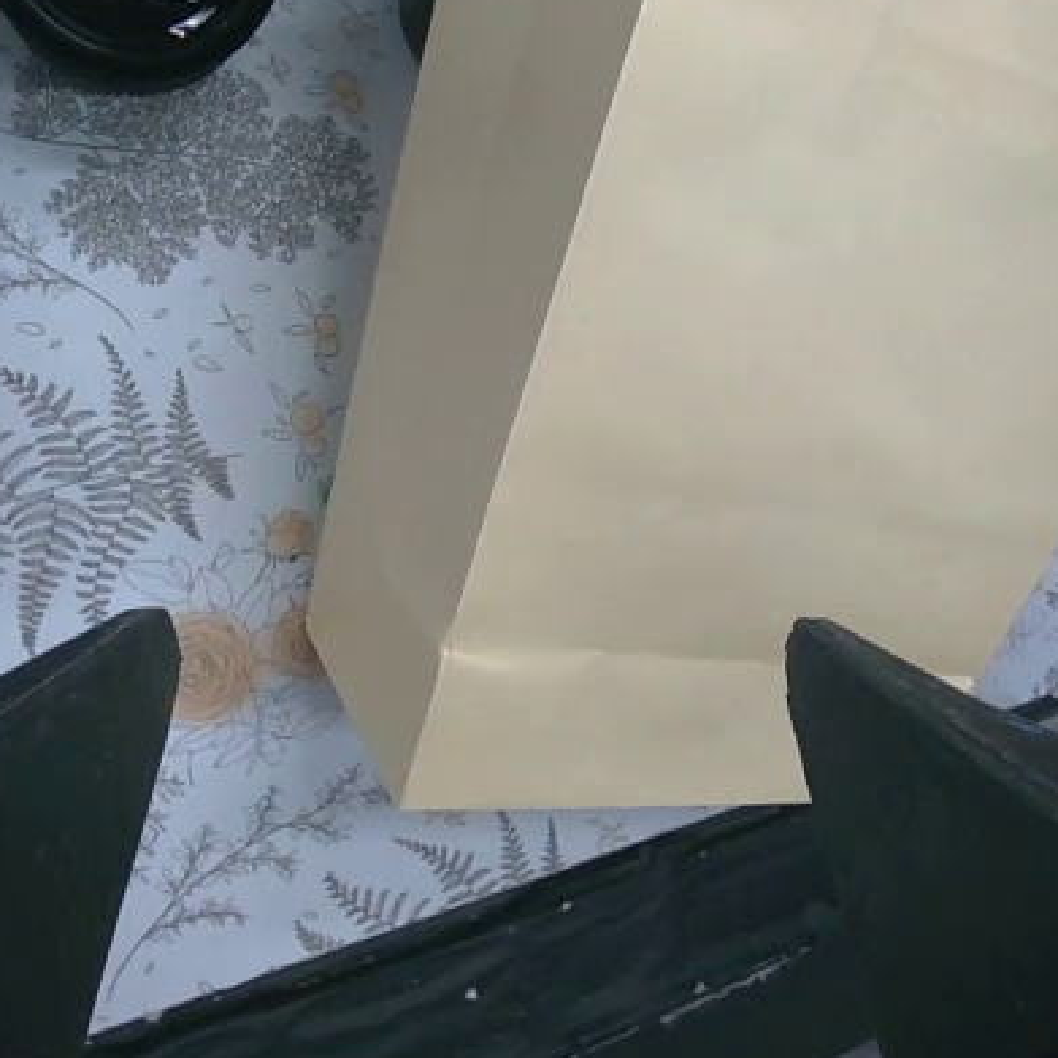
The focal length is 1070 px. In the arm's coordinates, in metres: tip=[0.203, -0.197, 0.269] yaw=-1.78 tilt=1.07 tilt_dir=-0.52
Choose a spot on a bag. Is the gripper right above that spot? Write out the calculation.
Bag: at (823, 198)
Going straight down, the gripper lands at: (132, 631)
Error right in the picture ≈ 0.128 m
Error up in the picture ≈ 0.112 m
Picture right, in the arm's axes = (cos(yaw), sin(yaw)) = (cos(-1.78), sin(-1.78)) = (-0.208, -0.978)
Picture up, in the arm's axes = (-sin(yaw), cos(yaw)) = (0.978, -0.208)
Move = error right * picture right + error up * picture up = 0.128 * (-0.208, -0.978) + 0.112 * (0.978, -0.208) = (0.083, -0.148) m
Target = tip + move = (0.203, -0.197) + (0.083, -0.148) = (0.286, -0.345) m
Length of the move = sqrt(0.083^2 + (-0.148)^2) = 0.170 m
Lined up (within 0.02 m)? 0.170 >= 0.02, so no
